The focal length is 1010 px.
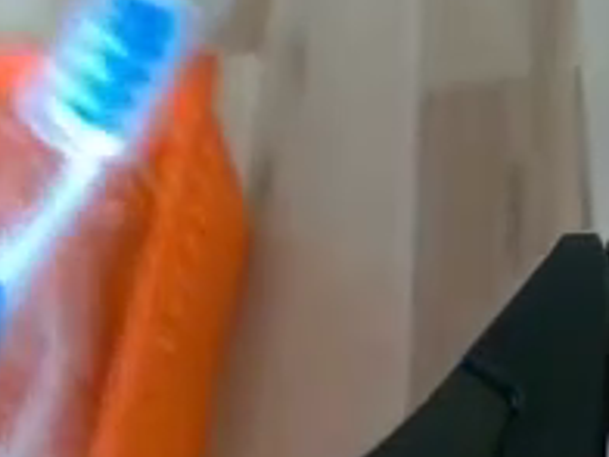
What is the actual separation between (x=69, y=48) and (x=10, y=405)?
0.234 ft

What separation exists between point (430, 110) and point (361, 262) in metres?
0.044

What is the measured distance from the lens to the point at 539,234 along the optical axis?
0.237 metres

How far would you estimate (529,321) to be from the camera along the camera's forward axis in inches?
3.26

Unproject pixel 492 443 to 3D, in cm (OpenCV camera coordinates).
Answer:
(1.2, 1.4, 6.4)

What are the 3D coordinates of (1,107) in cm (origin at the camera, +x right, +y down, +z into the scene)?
(-6.5, -2.7, 23.7)

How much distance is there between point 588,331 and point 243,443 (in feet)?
0.555

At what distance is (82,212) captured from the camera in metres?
0.210

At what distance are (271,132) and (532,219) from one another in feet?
0.250

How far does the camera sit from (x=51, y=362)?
22.1 centimetres

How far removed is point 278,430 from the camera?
0.239 metres

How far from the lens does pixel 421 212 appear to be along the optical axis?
0.819 feet

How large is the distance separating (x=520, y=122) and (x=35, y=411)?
0.127m

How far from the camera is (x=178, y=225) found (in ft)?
0.689

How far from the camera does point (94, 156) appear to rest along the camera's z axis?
20.6 centimetres

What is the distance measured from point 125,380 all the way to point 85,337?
0.033 m

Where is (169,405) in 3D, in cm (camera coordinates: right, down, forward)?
(-2.5, 3.5, 21.4)

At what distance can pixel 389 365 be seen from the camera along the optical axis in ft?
0.774
